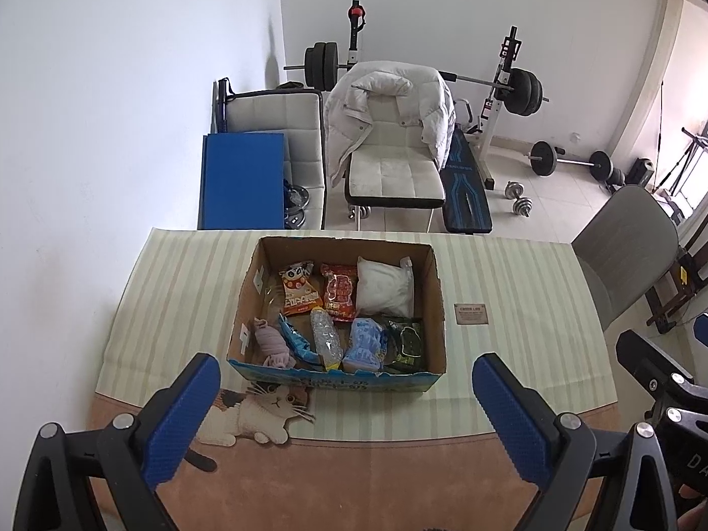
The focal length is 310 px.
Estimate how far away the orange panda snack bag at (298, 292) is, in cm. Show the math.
Physical size ~ 9.6 cm
Endpoints: (291, 265), (304, 312)
Apparent size = sqrt((304 - 291)**2 + (312 - 265)**2) = 49 px
Depth = focal length * physical size / apparent size = 310 * 9.6 / 49 = 60.7 cm
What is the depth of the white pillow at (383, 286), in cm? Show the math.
Physical size ~ 10.4 cm
Endpoints: (357, 286), (413, 287)
Apparent size = sqrt((413 - 357)**2 + (287 - 286)**2) = 56 px
Depth = focal length * physical size / apparent size = 310 * 10.4 / 56 = 57.6 cm
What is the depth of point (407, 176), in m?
1.299
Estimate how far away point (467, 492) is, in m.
0.390
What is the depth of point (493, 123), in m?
1.811
